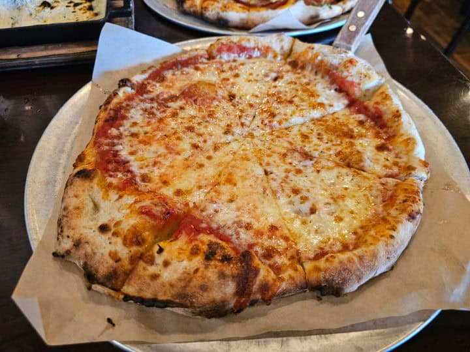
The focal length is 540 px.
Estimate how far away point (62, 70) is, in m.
0.57
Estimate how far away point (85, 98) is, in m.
0.50
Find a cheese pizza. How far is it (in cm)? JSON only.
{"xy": [245, 178], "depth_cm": 43.1}
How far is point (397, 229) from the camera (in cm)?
38.4
